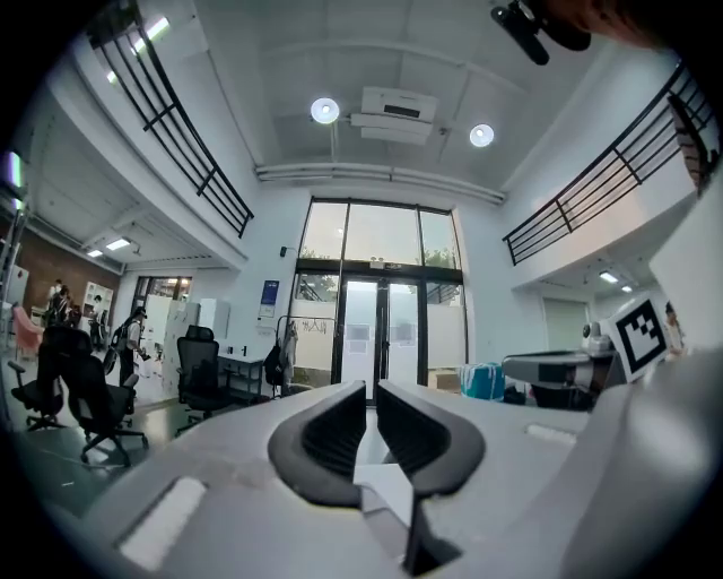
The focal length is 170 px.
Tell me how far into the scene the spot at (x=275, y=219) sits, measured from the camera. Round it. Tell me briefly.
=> Around 3.1 m.
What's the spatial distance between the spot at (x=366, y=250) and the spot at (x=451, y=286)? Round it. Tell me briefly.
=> ~1.9 m
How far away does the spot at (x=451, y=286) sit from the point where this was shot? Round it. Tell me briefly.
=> Estimated at 3.2 m.
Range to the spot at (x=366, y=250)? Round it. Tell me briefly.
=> About 3.3 m.
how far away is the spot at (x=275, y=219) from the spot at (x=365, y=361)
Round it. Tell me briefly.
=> Best guess: 3.3 m.
